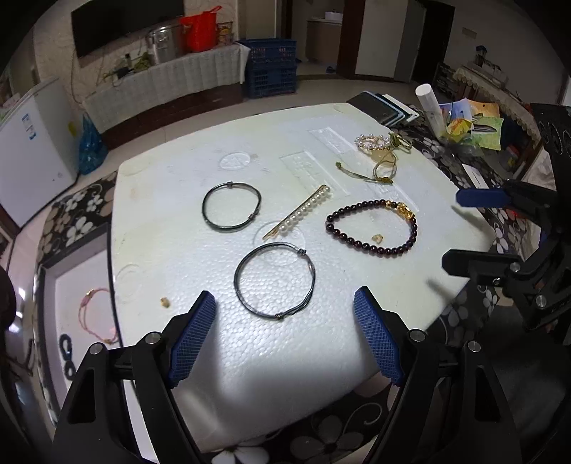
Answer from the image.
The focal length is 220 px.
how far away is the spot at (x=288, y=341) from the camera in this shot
10.9 cm
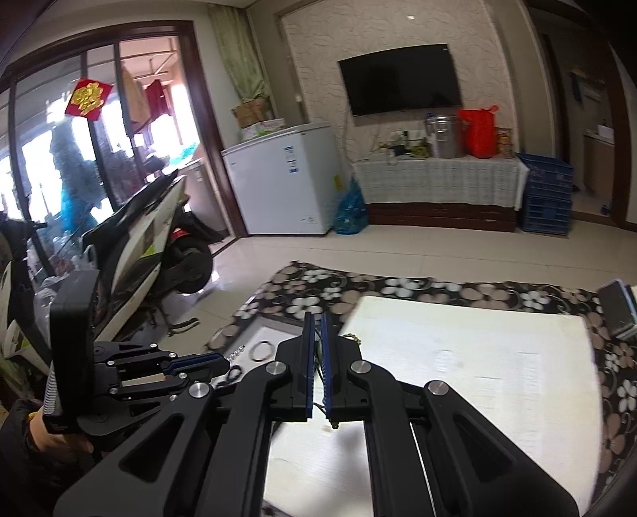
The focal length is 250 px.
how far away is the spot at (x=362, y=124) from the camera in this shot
175.3 cm
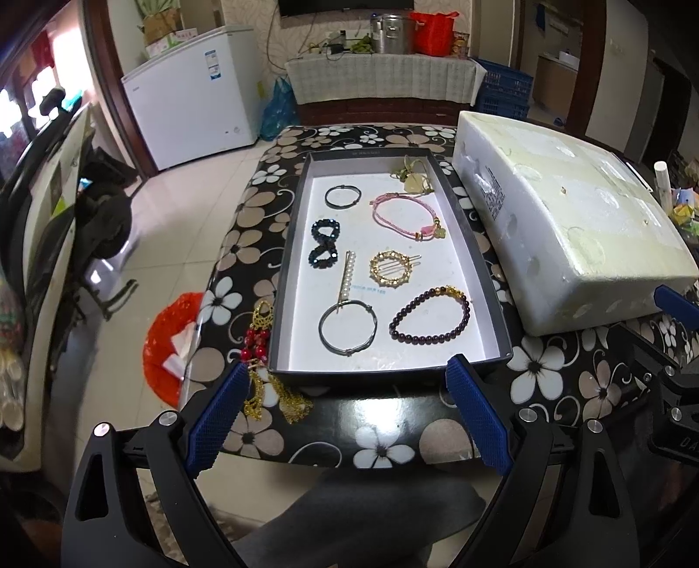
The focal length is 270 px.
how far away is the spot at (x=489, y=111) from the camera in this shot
134.0 cm
